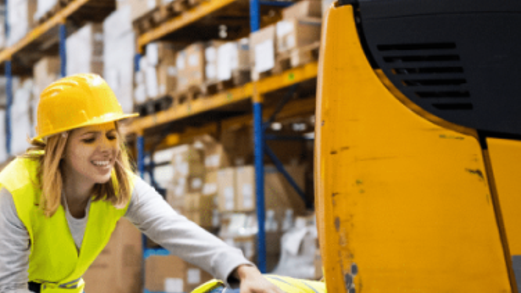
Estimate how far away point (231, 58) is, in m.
6.609
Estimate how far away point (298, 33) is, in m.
5.848
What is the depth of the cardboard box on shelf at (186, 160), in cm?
772.3
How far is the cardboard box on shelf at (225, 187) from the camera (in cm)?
698.8
